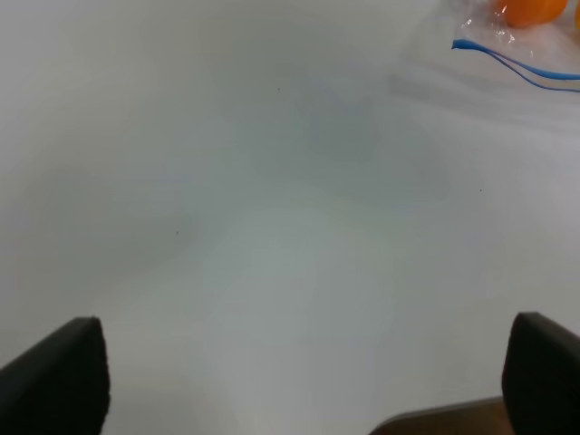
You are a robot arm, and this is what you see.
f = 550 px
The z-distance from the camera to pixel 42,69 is twenty-two inches.
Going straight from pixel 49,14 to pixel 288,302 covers sixteen inches.
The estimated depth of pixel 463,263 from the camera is eighteen inches.
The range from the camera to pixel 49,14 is twenty-three inches.
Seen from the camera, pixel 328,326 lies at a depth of seventeen inches.
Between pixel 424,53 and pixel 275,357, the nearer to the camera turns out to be pixel 275,357.
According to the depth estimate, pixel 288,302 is seventeen inches from the camera.
